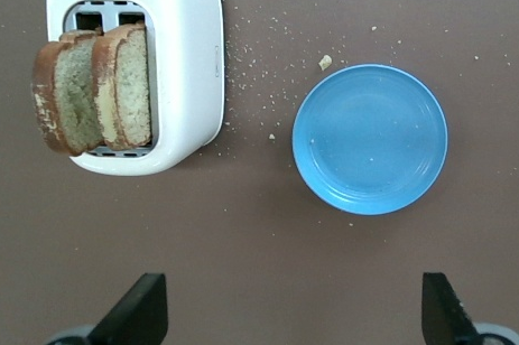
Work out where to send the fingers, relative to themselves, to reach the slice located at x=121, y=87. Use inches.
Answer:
left by 6.2 inches, then up by 2.7 inches, then forward by 7.9 inches
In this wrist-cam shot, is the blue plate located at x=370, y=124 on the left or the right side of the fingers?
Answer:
right
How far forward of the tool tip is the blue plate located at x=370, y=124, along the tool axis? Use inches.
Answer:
16.0 inches
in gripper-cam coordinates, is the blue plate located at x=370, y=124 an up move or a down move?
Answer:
up
